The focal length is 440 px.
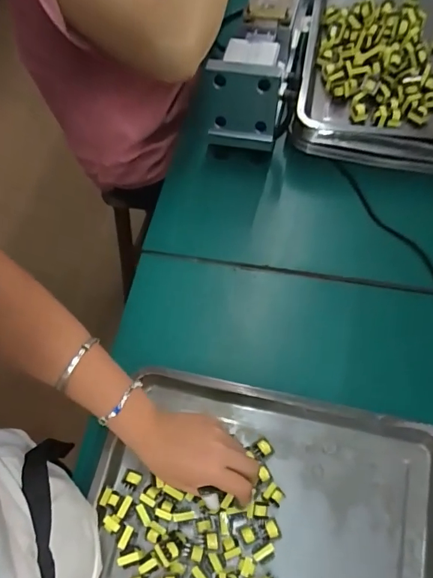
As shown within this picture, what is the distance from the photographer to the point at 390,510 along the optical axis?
467mm

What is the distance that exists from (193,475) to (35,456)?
169mm

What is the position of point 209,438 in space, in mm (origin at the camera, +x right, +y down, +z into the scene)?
(-7, 147, 408)

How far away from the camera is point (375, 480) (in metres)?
0.483

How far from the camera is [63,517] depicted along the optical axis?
1.204 ft

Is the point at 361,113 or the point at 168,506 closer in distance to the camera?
the point at 168,506

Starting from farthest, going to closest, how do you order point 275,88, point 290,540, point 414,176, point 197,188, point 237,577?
point 197,188 > point 414,176 > point 275,88 > point 290,540 > point 237,577

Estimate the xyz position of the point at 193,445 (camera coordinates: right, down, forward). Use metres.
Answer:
(-0.023, 0.152, 0.400)

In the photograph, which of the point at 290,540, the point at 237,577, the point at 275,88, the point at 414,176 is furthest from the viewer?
the point at 414,176

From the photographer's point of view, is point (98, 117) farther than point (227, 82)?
Yes

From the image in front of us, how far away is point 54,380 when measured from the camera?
0.395m

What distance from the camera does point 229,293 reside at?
67.8 centimetres

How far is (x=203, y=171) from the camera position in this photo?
862mm

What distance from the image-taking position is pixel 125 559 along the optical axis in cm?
41.6

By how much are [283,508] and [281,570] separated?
0.217ft

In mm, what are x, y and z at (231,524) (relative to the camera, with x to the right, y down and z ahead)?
(18, 270, 463)

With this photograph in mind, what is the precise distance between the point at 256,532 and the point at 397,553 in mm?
157

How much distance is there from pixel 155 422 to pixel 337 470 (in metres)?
0.233

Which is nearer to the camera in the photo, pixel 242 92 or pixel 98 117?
pixel 242 92

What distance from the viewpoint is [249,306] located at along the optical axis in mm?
680

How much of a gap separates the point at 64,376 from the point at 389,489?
38.0 cm

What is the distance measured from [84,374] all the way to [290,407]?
252 mm

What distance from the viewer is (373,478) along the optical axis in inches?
19.07
